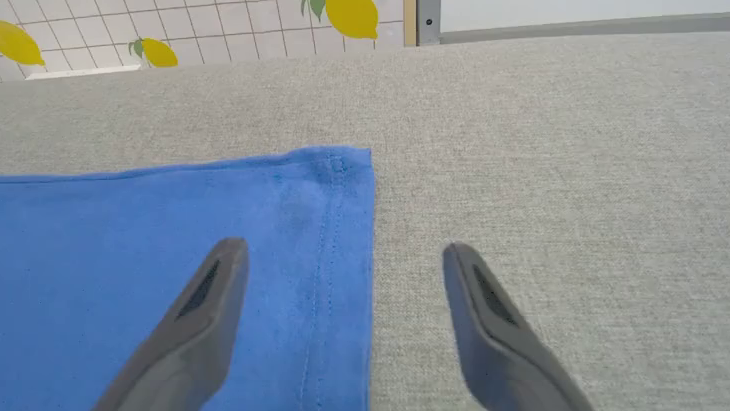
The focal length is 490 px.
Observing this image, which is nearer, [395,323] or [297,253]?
[395,323]

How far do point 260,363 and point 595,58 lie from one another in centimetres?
25.9

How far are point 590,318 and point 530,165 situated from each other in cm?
7.8

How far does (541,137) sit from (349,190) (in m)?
0.09

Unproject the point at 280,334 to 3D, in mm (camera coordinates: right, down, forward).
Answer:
(-26, 41, 155)

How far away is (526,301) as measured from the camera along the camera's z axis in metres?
0.16

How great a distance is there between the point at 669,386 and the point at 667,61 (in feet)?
0.71

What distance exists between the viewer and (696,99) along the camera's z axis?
0.25 m

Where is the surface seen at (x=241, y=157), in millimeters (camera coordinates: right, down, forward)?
(-58, -23, 231)

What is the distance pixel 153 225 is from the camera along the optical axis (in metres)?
0.20

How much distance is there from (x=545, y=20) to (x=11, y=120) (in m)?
0.94

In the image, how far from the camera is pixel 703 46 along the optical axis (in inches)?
12.18

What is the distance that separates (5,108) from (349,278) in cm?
26.7

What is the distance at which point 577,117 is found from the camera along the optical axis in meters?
0.24

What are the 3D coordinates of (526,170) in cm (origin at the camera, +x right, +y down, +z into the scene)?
(6.7, -1.4, 21.1)

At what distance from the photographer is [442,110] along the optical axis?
25.5cm

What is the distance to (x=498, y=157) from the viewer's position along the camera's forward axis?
0.22m

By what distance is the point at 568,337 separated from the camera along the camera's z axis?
151 millimetres

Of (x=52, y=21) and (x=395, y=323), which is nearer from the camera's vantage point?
(x=395, y=323)

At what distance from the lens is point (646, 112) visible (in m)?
0.24

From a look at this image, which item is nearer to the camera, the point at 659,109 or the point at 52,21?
the point at 659,109

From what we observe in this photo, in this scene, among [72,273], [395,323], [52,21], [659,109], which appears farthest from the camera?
[52,21]

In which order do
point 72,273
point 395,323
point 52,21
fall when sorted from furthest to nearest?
point 52,21
point 72,273
point 395,323
